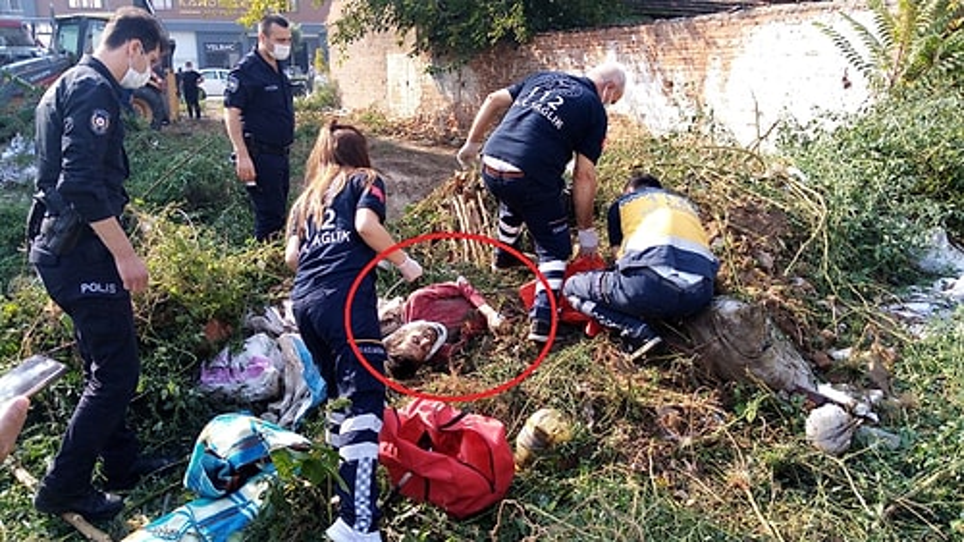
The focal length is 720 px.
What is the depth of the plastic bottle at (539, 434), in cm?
318.8
